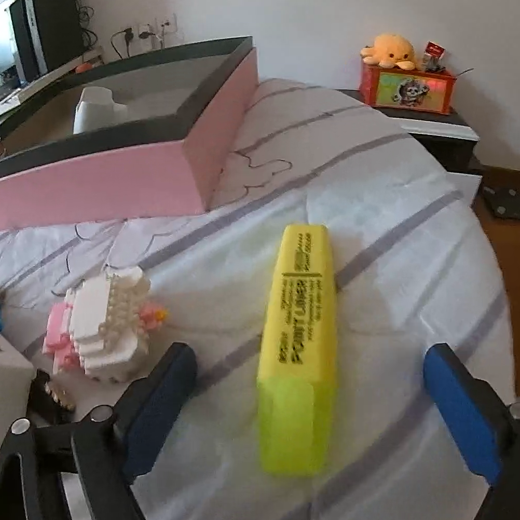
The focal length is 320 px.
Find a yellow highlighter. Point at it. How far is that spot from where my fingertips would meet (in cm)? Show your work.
Where the fingertips would meet: pixel (310, 350), depth ≈ 12.9 cm
Yellow highlighter: pixel (298, 357), depth ≈ 9.7 cm
Forward = object depth - fingertip depth = 9.7 - 12.9 = -3.2 cm
Right of the fingertips ≈ -0.4 cm
Down from the fingertips ≈ -0.7 cm
Distance = √(forward² + right² + down²) = √((-3.2)² + (-0.4)² + (-0.7)²) = 3.3 cm
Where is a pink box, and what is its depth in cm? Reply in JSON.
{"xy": [159, 163], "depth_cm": 14.1}
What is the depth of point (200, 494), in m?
0.08
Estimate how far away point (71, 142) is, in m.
0.13
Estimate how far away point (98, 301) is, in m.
0.10
